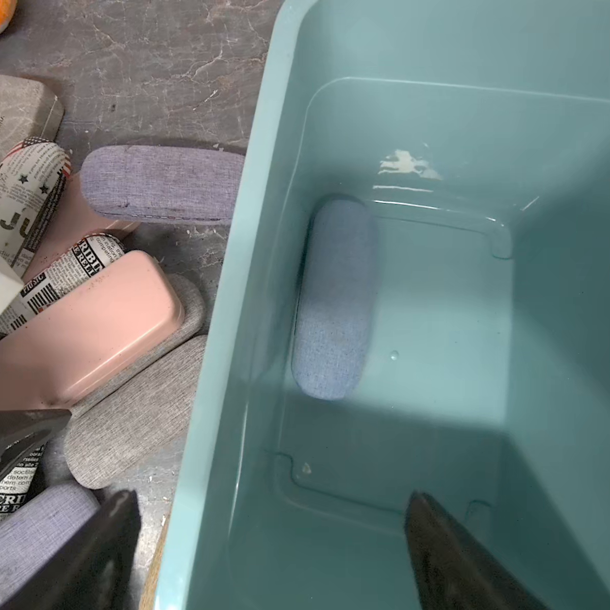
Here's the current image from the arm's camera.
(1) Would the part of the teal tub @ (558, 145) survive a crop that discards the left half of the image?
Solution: yes
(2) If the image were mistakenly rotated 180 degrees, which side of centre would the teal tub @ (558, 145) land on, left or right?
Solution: left
